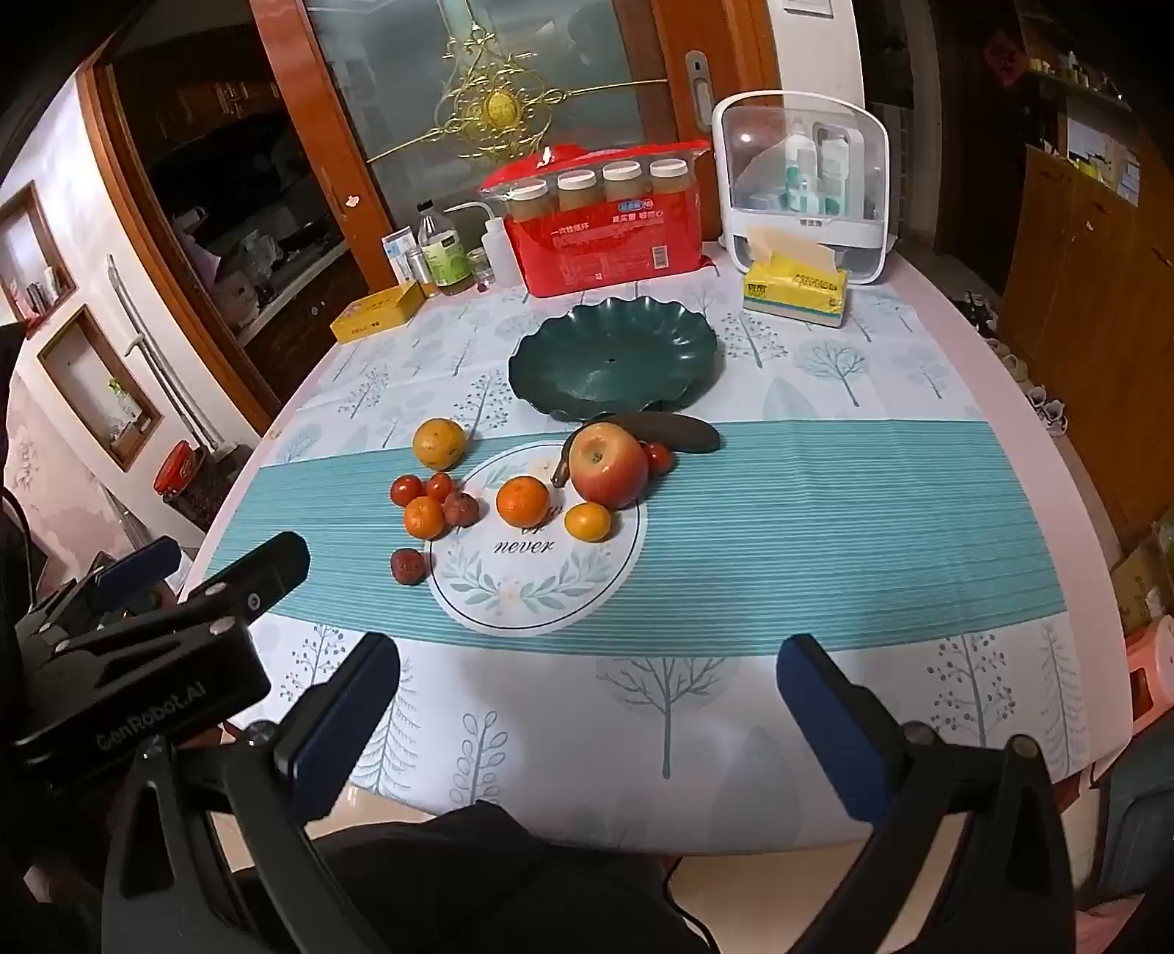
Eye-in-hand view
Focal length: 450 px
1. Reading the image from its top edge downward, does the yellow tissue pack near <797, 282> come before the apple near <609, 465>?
yes
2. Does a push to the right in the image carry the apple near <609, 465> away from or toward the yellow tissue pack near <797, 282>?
toward
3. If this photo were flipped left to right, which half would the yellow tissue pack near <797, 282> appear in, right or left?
left
